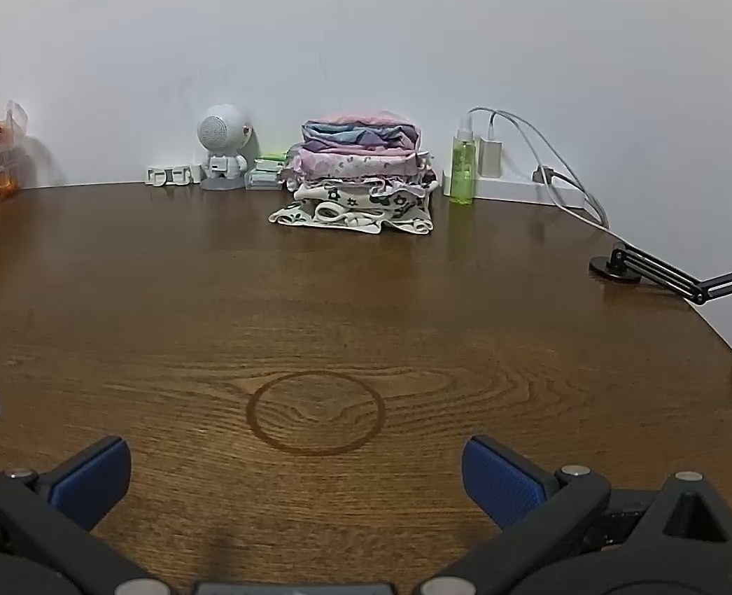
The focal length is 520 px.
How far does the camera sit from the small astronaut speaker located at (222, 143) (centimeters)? 75.1 cm.
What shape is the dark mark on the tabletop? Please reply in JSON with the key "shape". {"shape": "ring"}
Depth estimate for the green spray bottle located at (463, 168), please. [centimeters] Roughly 71.5 cm from the viewpoint.
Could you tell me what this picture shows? A gripper with blue pads reaches over a mostly empty brown wooden table, with folded cloths, a green bottle, a white astronaut-like figure and some cables along the wall at the back.
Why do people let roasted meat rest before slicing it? Resting helps the meat hold on to its juices when it is cut.
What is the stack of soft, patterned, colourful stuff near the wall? It is a pile of folded fabric items, possibly clothes.
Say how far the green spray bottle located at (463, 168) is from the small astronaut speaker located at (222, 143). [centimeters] I'd say 35.9 cm.
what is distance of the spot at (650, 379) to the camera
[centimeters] That's 33.9 cm.
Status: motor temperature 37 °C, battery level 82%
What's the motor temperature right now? The motor temperature is 37 °C.
